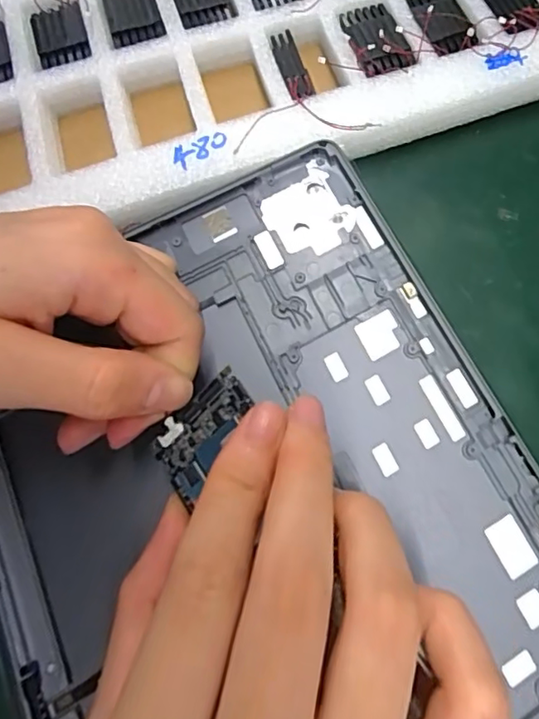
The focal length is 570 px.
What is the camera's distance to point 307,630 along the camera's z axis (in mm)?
125

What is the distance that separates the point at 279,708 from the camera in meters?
0.122

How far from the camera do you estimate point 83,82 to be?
0.789 feet

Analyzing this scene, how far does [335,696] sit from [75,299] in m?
0.104

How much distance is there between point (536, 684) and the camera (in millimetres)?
194

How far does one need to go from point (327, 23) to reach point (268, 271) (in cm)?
12.4

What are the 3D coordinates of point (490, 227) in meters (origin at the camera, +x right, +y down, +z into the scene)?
(0.100, -0.062, 0.238)

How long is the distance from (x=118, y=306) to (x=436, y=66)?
172 mm

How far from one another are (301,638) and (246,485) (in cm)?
3.3

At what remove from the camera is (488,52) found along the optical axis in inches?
8.59

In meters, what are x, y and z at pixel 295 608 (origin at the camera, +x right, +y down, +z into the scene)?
(0.007, 0.043, 0.126)

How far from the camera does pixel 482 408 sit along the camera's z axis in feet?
0.668

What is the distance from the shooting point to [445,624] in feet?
0.459

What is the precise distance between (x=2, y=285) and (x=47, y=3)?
192mm

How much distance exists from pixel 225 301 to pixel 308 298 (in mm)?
31

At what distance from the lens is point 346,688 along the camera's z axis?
124 mm

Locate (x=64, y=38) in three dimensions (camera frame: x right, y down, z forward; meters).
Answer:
(-0.097, -0.153, 0.246)

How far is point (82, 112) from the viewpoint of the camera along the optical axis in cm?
25.9
